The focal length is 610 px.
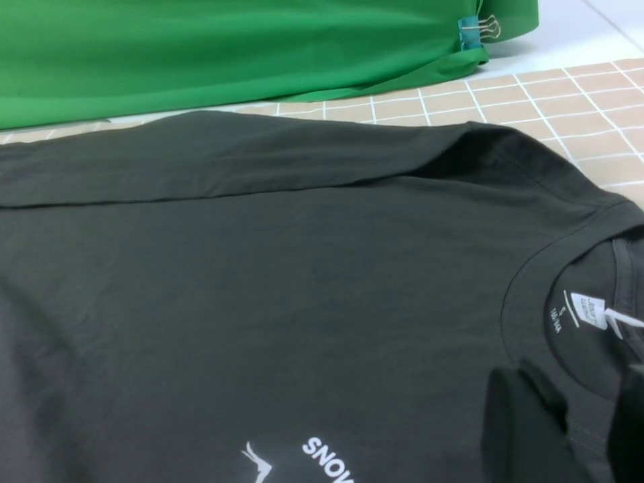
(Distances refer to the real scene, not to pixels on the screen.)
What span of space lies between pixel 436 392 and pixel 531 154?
0.21 metres

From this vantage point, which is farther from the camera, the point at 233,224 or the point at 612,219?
the point at 233,224

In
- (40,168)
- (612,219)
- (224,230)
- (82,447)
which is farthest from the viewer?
(40,168)

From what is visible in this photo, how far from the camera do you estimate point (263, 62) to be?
0.64 meters

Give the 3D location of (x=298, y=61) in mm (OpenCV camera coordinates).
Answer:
(-24, -186, 633)

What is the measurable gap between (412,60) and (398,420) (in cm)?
43.4

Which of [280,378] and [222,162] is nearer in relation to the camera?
[280,378]

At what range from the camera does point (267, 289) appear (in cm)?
39.5

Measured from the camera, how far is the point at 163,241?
0.46m

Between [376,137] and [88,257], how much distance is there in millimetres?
247

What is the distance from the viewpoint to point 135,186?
1.738ft

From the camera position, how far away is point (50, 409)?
13.32 inches

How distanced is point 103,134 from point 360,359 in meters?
0.41

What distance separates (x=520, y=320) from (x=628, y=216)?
4.26 inches

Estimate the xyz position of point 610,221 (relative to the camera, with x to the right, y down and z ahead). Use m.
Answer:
(0.183, -0.013, 0.381)

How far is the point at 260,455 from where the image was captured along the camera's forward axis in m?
0.29

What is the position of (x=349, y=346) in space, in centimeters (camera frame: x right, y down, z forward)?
(1.5, 6.0, 34.3)

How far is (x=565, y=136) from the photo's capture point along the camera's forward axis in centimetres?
49.5

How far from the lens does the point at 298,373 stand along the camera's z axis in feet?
1.09

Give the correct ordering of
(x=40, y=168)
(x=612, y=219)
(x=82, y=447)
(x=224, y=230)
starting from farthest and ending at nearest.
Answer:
(x=40, y=168) > (x=224, y=230) > (x=612, y=219) > (x=82, y=447)

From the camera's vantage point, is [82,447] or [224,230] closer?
[82,447]

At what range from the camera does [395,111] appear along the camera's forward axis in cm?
58.6

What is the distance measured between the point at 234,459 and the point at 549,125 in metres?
0.38
